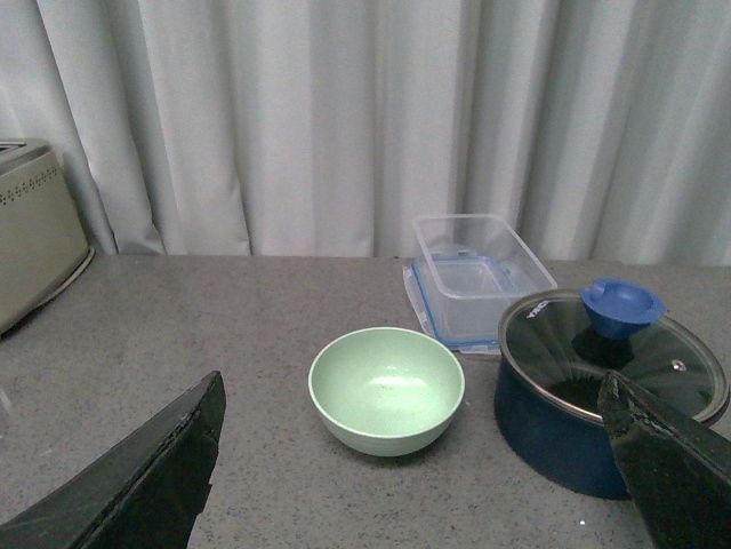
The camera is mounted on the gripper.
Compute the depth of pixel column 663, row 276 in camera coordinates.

25.7 inches.

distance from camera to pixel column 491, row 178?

25.6 inches.

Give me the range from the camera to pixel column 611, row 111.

23.0 inches.

